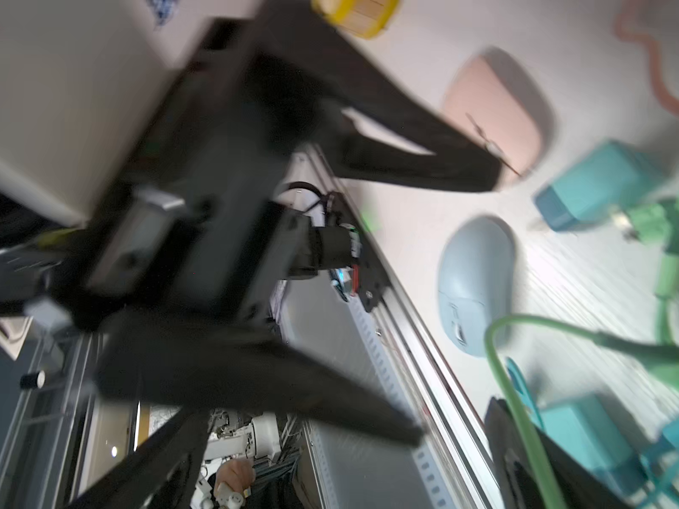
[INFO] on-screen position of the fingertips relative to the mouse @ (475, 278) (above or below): below
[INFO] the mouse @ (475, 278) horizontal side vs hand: right
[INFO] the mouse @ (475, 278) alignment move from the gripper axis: 10.0 cm to the right and 3.2 cm down
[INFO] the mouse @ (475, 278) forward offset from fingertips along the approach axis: 13.3 cm
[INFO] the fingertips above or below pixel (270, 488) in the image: above
